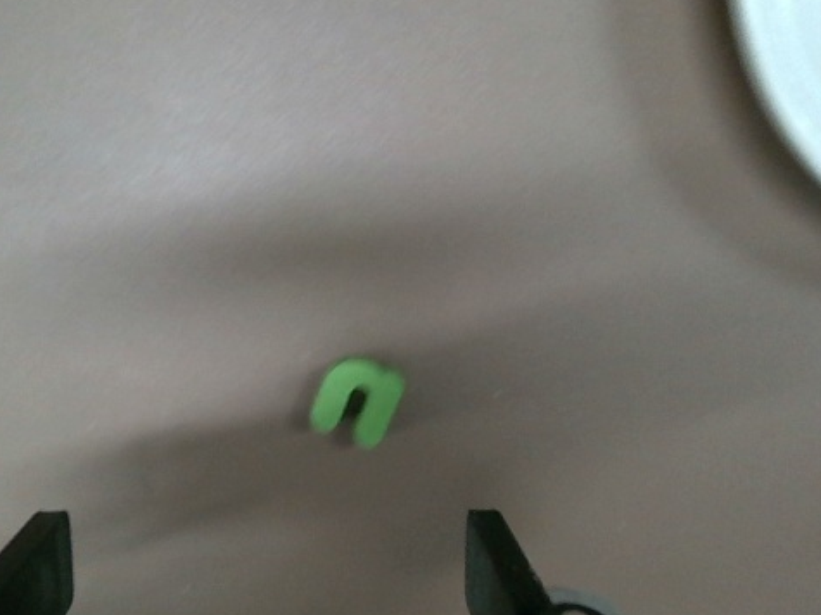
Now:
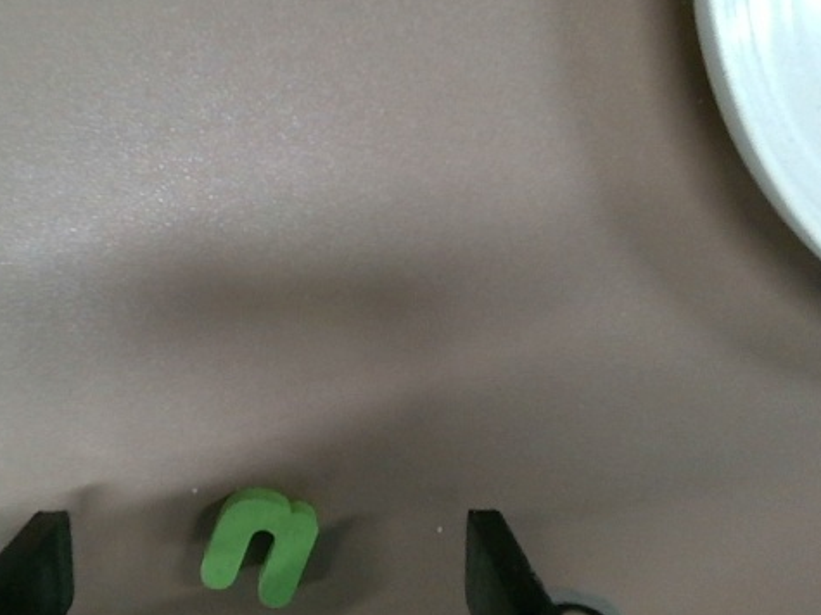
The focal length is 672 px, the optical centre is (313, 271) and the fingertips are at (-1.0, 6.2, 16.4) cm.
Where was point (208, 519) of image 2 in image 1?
[314, 380]
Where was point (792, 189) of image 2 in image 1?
[803, 128]
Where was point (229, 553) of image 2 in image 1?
[333, 403]
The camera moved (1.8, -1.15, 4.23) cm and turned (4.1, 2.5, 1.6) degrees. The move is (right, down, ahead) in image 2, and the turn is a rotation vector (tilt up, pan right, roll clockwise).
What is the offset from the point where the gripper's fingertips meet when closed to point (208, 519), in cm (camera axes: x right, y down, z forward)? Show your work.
Same point in image 1: (314, 380)
Lens distortion: small
Without the rotation = (314, 380) rotated by (-4.1, -2.5, -1.6) degrees = (288, 430)
Parallax in y = 430 - 519 = -89 px
Pixels from centre = 430 - 271 = 159 px
Depth = (focal length * move down - pixels from centre * move ahead) / parallax = (672 * (-1.15) - 159 * 4.23) / (-89) = (-772.8 - 672.57) / (-89) = -1445.37 / (-89) = 16.2 cm
Right of the camera = (x - centre x) * depth / focal length = (208 - 313) * 16.2 / 672 = -2.5 cm
Down from the camera = (y - centre y) * depth / focal length = (519 - 271) * 16.2 / 672 = 6.0 cm
From the fingertips = (right, down, depth) - fingertips = (-2.5, 6.0, 16.2) - (-1.0, 6.2, 16.4) = (-1.5, -0.2, -0.2) cm
Would closing now pinch that exact spot? yes
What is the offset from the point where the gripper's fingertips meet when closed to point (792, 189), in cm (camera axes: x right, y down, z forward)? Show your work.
Same point in image 1: (803, 128)
Lens distortion: small
Without the rotation = (803, 128) rotated by (-4.1, -2.5, -1.6) degrees = (750, 168)
Parallax in x = 750 - 792 = -42 px
Pixels from centre = 750 - 313 = 437 px
Depth = (focal length * move right - pixels from centre * move ahead) / parallax = (672 * 1.8 - 437 * 4.23) / (-42) = (1209.6 - 1848.51) / (-42) = -638.91 / (-42) = 15.2 cm
Right of the camera ~ 11.0 cm
Down from the camera ~ -1.9 cm
From the fingertips = (right, down, depth) - fingertips = (11.0, -1.9, 15.2) - (-1.0, 6.2, 16.4) = (12.0, -8.1, -1.2) cm
Would closing now pinch that exact spot? no
